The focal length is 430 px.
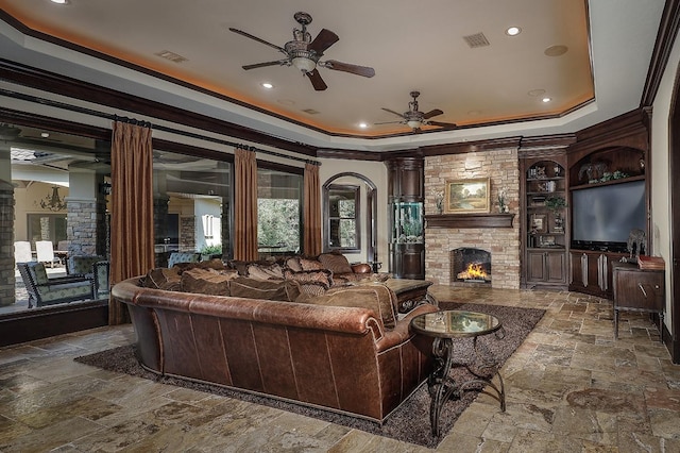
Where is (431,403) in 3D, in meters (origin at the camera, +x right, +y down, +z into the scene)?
(0.56, 1.08, 2.61)

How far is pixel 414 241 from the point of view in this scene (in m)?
9.51

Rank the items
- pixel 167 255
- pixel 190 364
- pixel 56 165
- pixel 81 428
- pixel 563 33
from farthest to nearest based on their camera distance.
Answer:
pixel 167 255 > pixel 56 165 > pixel 563 33 > pixel 190 364 > pixel 81 428

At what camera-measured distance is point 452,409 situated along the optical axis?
9.45 ft

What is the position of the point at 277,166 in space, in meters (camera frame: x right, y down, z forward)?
(-1.22, -1.17, 8.36)

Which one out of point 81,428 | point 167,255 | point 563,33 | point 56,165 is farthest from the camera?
point 167,255

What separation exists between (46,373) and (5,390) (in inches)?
15.1

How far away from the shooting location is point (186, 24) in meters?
4.18

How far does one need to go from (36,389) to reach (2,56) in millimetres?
3310

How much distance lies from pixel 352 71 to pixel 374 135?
4879 mm

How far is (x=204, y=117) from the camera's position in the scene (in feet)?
21.7

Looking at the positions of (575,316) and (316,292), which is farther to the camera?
(575,316)

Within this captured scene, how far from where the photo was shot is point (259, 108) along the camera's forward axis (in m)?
6.86

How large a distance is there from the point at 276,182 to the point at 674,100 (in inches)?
249

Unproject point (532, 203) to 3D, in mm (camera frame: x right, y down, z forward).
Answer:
(3882, -460, 8602)

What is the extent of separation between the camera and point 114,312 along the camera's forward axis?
5547mm

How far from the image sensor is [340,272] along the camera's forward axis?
692cm

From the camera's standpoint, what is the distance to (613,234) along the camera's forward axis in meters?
7.18

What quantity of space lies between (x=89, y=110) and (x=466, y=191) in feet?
22.1

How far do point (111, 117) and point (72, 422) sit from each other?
3914mm

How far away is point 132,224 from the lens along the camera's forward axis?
5.56 metres

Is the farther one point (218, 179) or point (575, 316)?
point (218, 179)

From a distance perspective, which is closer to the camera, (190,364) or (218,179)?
(190,364)
